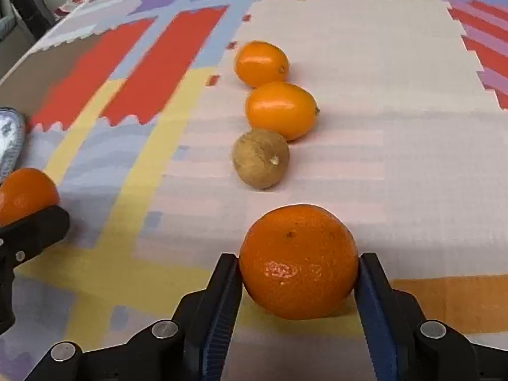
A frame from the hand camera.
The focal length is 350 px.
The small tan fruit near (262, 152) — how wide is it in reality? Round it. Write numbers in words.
one inch

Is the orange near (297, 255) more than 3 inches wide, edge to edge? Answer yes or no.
no

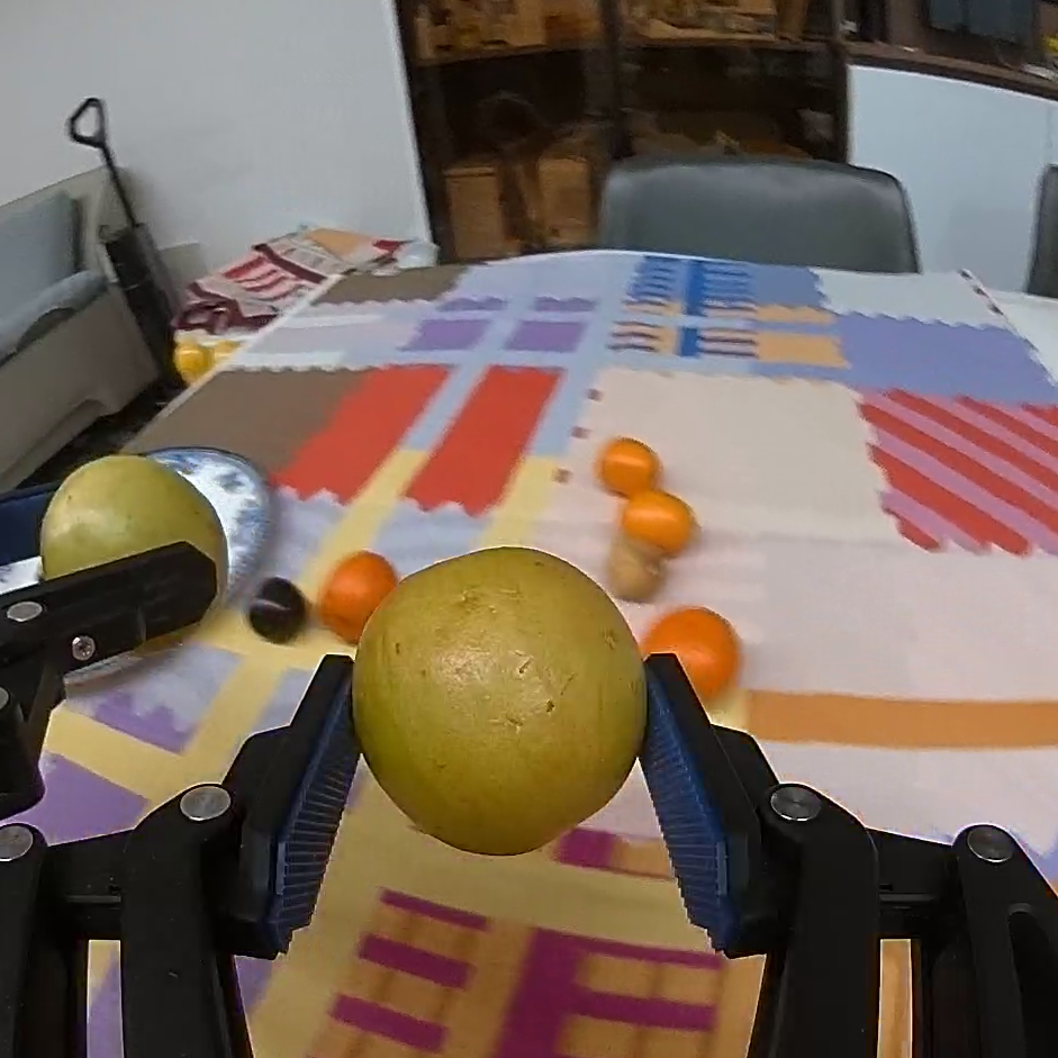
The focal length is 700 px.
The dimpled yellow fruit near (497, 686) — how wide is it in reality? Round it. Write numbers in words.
two inches

